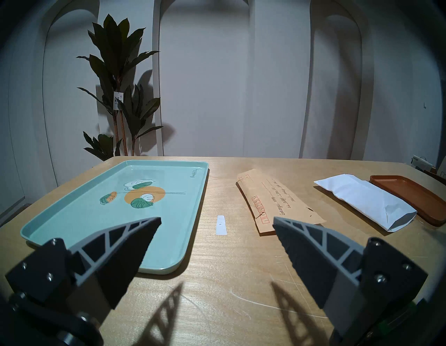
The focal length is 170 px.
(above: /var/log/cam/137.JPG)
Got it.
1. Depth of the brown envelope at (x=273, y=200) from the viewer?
About 26.2 centimetres.
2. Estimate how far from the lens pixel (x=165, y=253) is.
About 18.4 centimetres.
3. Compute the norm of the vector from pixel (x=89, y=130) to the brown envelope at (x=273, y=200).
About 188.4 centimetres.
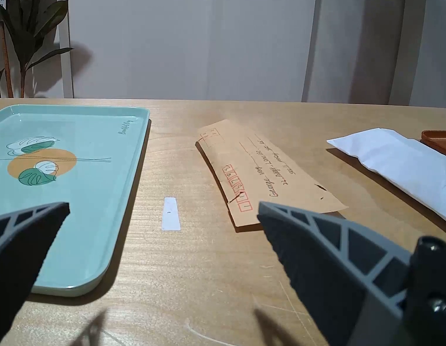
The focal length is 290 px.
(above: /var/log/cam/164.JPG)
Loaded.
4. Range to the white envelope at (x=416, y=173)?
About 30.9 centimetres.
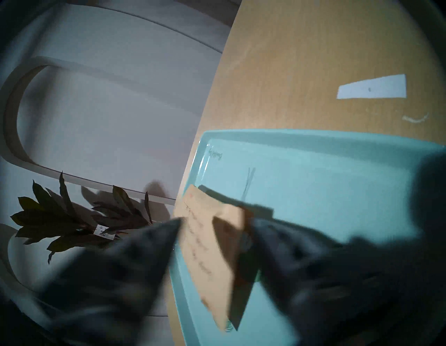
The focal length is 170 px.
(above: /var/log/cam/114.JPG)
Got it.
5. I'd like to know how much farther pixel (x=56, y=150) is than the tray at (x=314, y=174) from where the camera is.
About 99.0 centimetres.
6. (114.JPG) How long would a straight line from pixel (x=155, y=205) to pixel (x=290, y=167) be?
About 129.8 centimetres.
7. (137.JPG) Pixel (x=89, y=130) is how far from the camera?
About 149.0 centimetres.
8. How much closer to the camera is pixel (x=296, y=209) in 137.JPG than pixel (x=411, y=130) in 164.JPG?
26.2 centimetres.
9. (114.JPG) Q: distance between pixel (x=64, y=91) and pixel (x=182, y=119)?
About 97.0 centimetres.
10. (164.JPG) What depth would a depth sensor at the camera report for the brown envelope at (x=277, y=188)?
About 26.3 centimetres.
